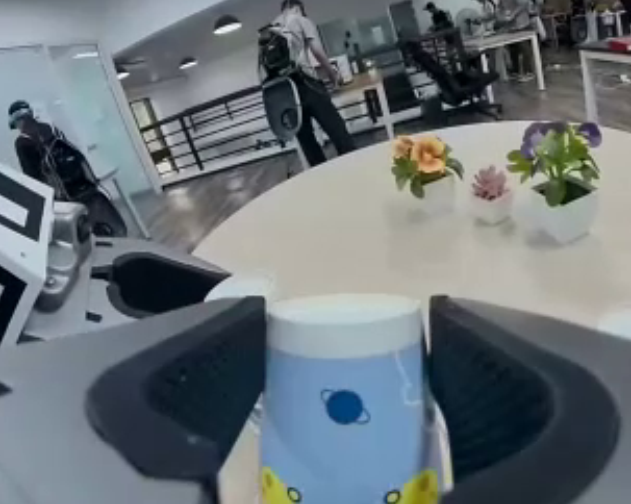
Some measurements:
Operator: From the camera, how far is pixel (248, 44)? Answer in a sentence.
Robot: I'd estimate 3.97m.
Operator: From the camera, how far is pixel (573, 94)? Answer in a sentence.
Robot: I'd estimate 2.34m.
Operator: From the camera, how far is pixel (71, 23)? Answer in a sentence.
Robot: I'd estimate 2.74m.
Operator: From the camera, how far is pixel (505, 346)? Answer in a sentence.
Robot: I'd estimate 0.08m.
Operator: From the camera, how far is pixel (223, 211)? Answer in a sentence.
Robot: I'd estimate 3.04m.
Operator: From the camera, how far is pixel (613, 94)? Answer in a sentence.
Robot: I'd estimate 2.04m.
Operator: distance camera pixel (348, 290)
Tell me briefly.
Robot: 0.44m.
Operator: Judging from the image, how far is pixel (573, 94) from pixel (613, 94)? Tell me briefly.
Robot: Somewhere around 0.41m.
